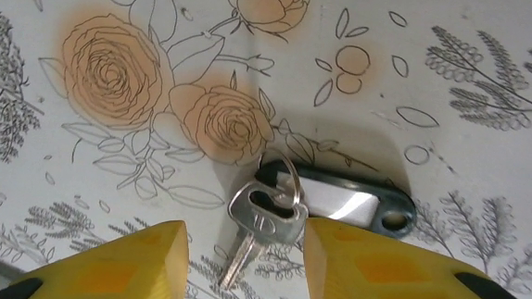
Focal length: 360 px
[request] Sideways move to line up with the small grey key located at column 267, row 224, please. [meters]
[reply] right 0.007
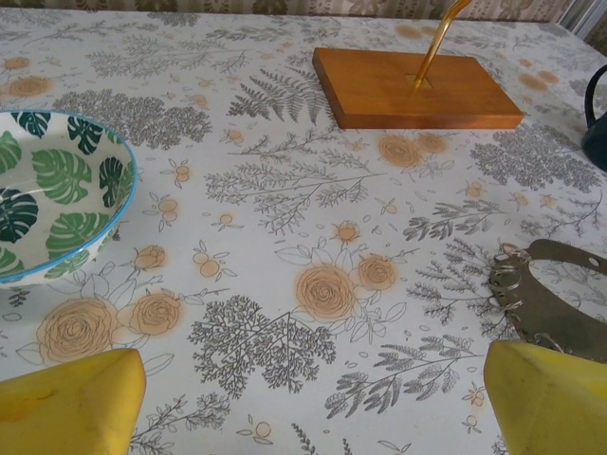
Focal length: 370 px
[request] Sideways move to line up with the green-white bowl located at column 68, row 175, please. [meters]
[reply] left 0.161
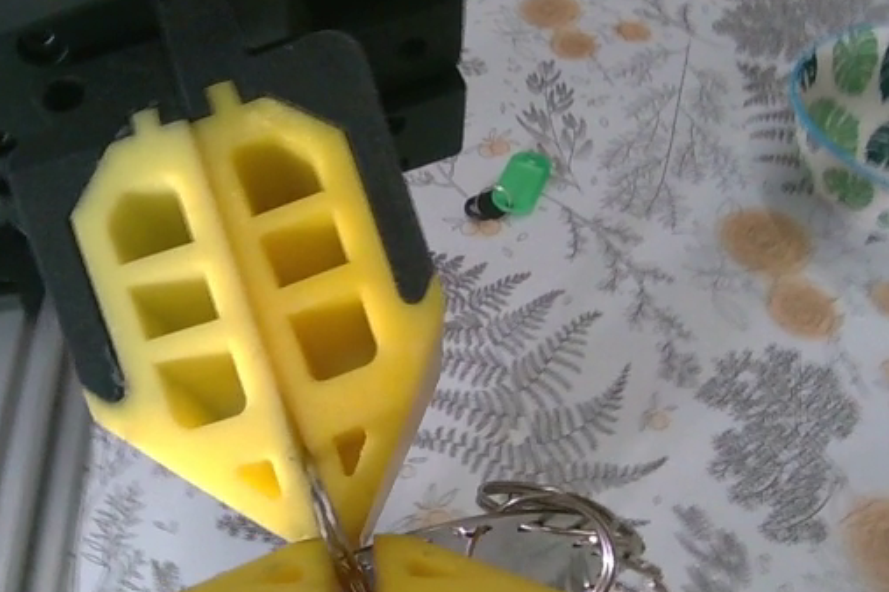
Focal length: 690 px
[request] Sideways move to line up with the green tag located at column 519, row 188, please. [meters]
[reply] right 0.090
